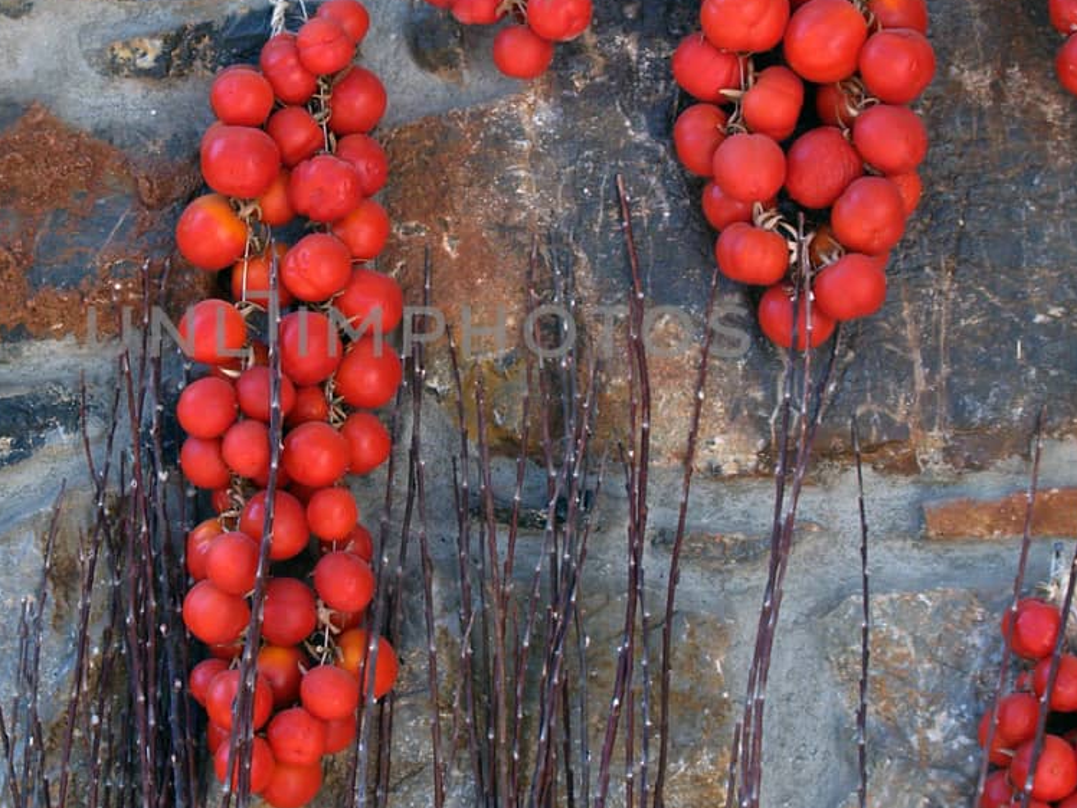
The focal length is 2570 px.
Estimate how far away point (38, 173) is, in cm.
141.3
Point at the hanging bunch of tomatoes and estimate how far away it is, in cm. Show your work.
Position in the image: (287, 405)
Opposite edges: (281, 800), (321, 5)
Apparent span = √((321 − 281)² + (800 − 5)²) = 796 px
Real span ≈ 41.5 cm
Depth = focal length × real span ÷ apparent span = 2570 × 41.5 ÷ 796 = 134.0 cm
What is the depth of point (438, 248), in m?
1.41
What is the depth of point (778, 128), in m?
1.33
